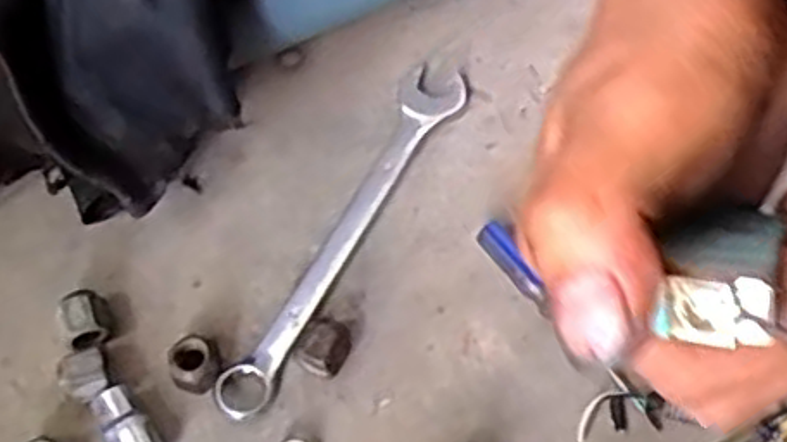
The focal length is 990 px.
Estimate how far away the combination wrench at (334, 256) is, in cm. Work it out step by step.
Opposite edges: (456, 71), (227, 416)
Actual size across the line of sight ≈ 20.6 cm
Size in pixels = √((456 - 227)² + (416 - 71)²) = 414 px
Depth = focal length × actual size / size in pixels = 990 × 20.6 / 414 = 49.3 cm
